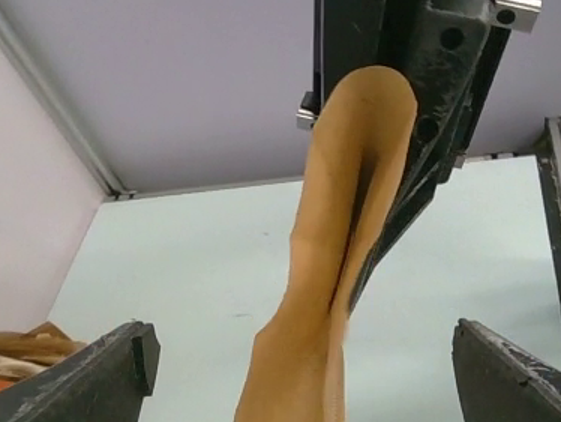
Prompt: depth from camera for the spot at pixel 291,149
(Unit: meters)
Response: 0.956 meters

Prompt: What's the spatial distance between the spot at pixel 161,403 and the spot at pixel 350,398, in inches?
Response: 9.3 inches

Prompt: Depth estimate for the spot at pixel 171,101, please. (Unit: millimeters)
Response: 927 millimeters

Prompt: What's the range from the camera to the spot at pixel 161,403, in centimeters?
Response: 70.4 centimeters

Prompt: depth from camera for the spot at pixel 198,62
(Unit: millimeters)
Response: 870 millimeters

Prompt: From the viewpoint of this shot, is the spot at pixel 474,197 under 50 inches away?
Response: Yep

